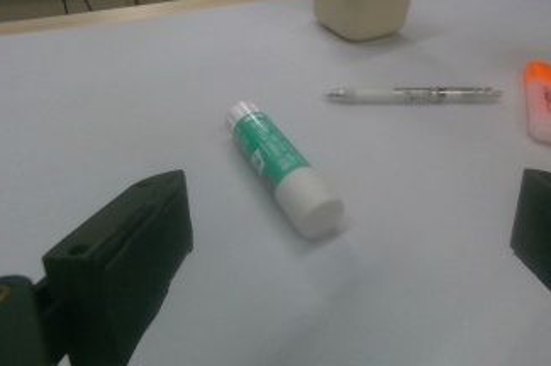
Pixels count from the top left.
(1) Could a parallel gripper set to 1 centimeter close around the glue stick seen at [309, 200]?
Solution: No
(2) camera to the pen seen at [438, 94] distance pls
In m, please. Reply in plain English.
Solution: From where the picture was taken, the pen seen at [438, 94] is about 0.29 meters away.
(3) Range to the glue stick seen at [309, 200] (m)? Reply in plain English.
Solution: Measured from the camera, the glue stick seen at [309, 200] is 0.17 meters away.
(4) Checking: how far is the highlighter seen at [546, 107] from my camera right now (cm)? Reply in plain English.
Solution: Seen from the camera, the highlighter seen at [546, 107] lies at a depth of 28 centimeters.
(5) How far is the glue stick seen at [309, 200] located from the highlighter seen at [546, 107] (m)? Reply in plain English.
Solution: Taking depth into account, the glue stick seen at [309, 200] and the highlighter seen at [546, 107] are 0.21 meters apart.
